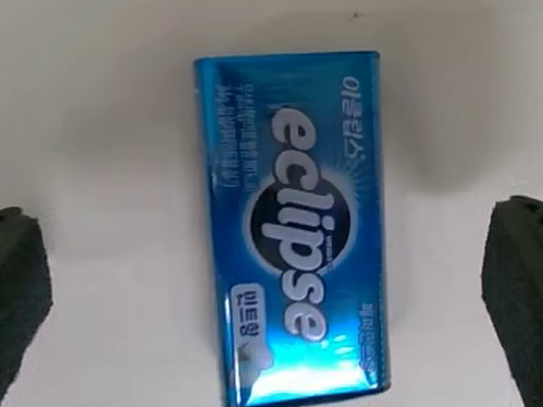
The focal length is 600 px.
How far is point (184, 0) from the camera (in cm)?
13.1
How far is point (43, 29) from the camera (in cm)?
12.7
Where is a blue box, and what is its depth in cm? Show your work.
Pixel: (288, 118)
Edges: (285, 56), (301, 403)
Apparent size = sqrt((301 - 285)^2 + (403 - 56)^2) = 347 px
True size: about 7.4 cm
Depth = focal length * true size / apparent size = 600 * 7.4 / 347 = 12.8 cm
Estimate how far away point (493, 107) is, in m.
0.146
